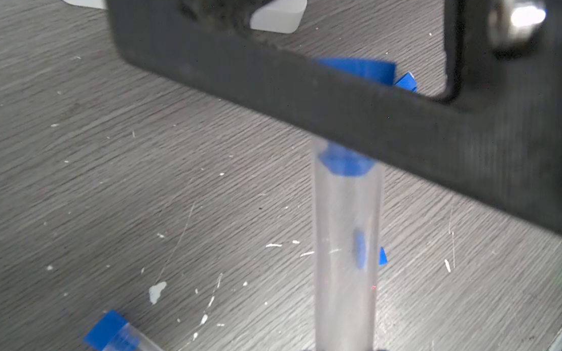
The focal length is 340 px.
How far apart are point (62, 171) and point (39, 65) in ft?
0.188

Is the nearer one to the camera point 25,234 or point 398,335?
point 25,234

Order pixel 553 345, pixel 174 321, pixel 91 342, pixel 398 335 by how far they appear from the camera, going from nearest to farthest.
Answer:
pixel 91 342 → pixel 174 321 → pixel 398 335 → pixel 553 345

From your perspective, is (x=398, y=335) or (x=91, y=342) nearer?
(x=91, y=342)

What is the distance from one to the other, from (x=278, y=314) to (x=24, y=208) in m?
0.140

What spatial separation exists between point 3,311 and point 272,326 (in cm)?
12.7

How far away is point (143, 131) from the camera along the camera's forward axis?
210 mm

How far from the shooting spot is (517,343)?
229 millimetres

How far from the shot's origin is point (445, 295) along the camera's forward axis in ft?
0.740

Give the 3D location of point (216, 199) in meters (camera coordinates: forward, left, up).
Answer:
(0.210, 0.036, -0.014)

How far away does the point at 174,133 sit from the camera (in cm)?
21.3

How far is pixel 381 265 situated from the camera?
0.220m

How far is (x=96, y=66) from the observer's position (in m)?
0.212

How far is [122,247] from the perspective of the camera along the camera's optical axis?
0.638 ft

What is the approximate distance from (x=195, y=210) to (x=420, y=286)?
0.156m

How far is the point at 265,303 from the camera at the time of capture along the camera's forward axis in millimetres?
202

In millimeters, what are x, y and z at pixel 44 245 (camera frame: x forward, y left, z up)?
(188, 114, -33)
